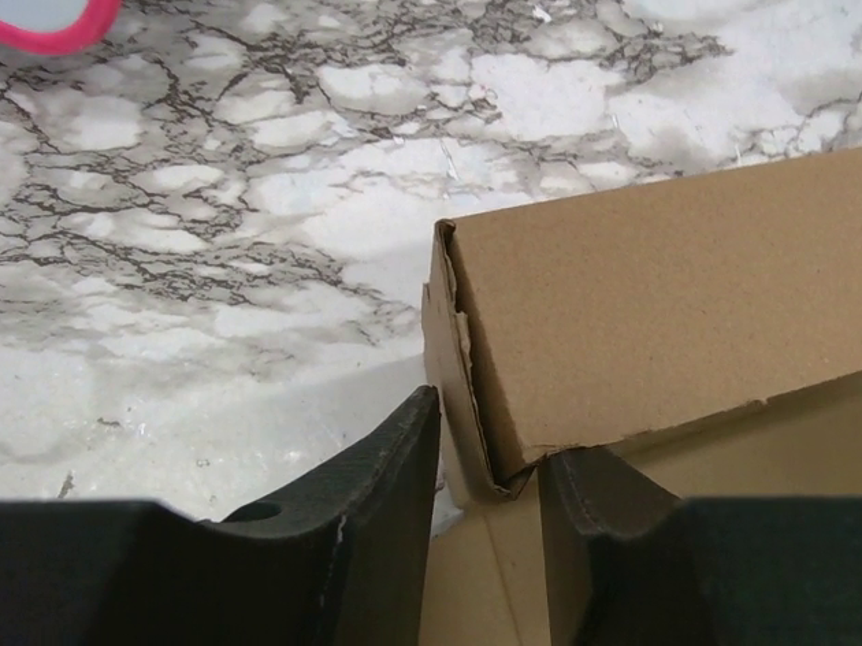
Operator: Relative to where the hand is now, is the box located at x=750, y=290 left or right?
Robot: My answer: right.
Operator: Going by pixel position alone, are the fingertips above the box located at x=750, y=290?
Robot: No.
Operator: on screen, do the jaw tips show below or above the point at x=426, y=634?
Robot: In the picture, the jaw tips are above the point at x=426, y=634.
